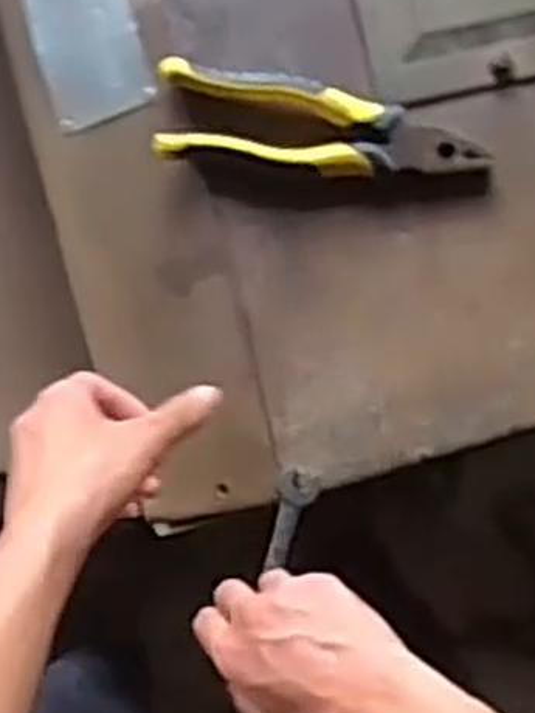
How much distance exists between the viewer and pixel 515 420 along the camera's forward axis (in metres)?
0.70

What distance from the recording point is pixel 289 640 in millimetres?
572

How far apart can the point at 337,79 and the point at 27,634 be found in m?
0.38

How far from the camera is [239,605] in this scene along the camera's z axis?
602 millimetres

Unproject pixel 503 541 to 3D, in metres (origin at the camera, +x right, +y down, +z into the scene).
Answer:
(0.307, 0.242, 1.484)

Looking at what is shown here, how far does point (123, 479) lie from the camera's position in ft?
1.82

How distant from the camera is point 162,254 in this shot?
68.2 cm

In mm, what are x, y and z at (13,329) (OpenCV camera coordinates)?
(-171, -18, 777)

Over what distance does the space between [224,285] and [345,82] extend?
0.458 ft

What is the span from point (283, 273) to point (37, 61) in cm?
19.4

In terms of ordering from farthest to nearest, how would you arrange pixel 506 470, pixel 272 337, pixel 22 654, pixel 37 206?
pixel 506 470 → pixel 37 206 → pixel 272 337 → pixel 22 654

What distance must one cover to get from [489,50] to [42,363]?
351 mm

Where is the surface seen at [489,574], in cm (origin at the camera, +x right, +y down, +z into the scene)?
(28.9, 28.4, 148.1)

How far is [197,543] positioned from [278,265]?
30.8cm

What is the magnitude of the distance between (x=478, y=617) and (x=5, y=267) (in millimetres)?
924

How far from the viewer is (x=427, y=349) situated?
69.4 centimetres

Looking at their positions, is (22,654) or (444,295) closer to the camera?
(22,654)

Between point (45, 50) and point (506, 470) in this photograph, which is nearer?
point (45, 50)

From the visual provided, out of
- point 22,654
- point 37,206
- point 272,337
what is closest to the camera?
point 22,654

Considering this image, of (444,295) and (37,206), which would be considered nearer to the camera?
(444,295)

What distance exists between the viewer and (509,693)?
1.48 metres

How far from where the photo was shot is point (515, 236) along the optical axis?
707mm

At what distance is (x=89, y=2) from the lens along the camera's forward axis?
67.1 centimetres
